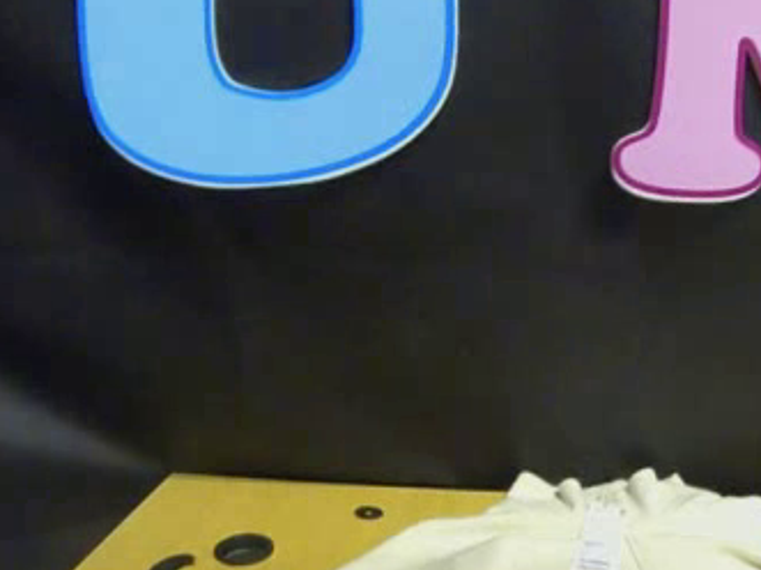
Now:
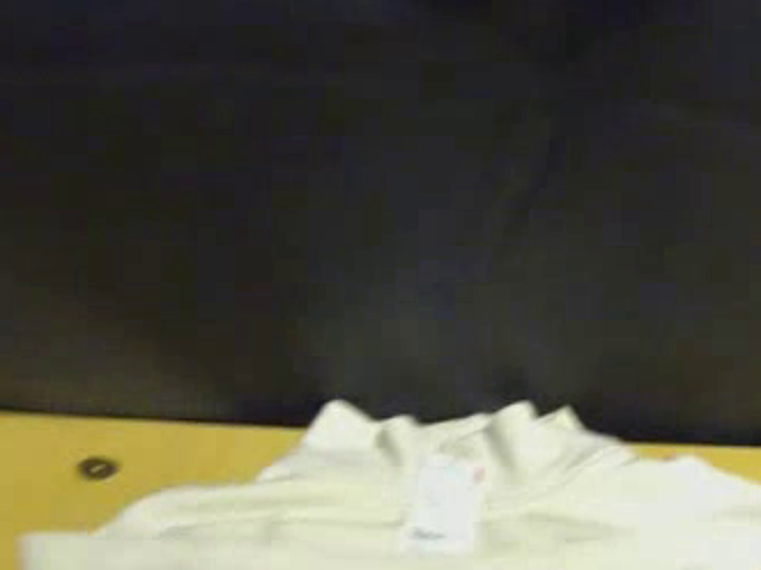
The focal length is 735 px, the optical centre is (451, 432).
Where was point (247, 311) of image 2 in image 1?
[481, 408]
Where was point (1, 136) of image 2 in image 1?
[339, 293]
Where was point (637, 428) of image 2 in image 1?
[729, 484]
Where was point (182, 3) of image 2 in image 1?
[461, 226]
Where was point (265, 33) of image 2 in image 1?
[507, 246]
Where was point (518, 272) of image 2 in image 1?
[645, 382]
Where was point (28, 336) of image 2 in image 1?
[327, 421]
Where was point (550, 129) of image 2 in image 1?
[661, 299]
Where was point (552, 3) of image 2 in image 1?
[659, 230]
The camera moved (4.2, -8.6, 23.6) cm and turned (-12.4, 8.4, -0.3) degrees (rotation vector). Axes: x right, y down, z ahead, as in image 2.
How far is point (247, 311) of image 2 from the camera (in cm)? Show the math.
In image 1: (481, 408)
Lens distortion: too large to triangulate
Estimated depth ~ 37.0 cm
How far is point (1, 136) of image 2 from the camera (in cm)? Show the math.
In image 1: (339, 293)
Lens distortion: too large to triangulate
Estimated depth ~ 26.9 cm
